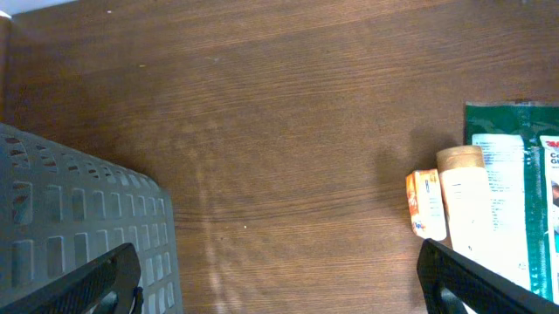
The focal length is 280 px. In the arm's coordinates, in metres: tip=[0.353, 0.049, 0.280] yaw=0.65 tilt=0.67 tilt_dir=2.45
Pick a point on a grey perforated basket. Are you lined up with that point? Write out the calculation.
Grey perforated basket: at (82, 205)
Spot straight below the gripper: (317, 224)
Gap right in the image ~ -0.176 m
Gap up in the image ~ 0.018 m
Image right, in the arm's axes = (cos(yaw), sin(yaw)) = (cos(0.65), sin(0.65)) = (0.796, 0.605)
Image up, in the arm's axes = (-sin(yaw), cos(yaw)) = (-0.605, 0.796)
Move = gap right * image right + gap up * image up = -0.176 * (0.796, 0.605) + 0.018 * (-0.605, 0.796) = (-0.151, -0.092) m
Goal = tip + move = (0.353, 0.049) + (-0.151, -0.092) = (0.202, -0.043) m
Distance to move = sqrt((-0.151)**2 + (-0.092)**2) = 0.177 m
Lined up (within 0.02 m)? 0.177 >= 0.02, so no
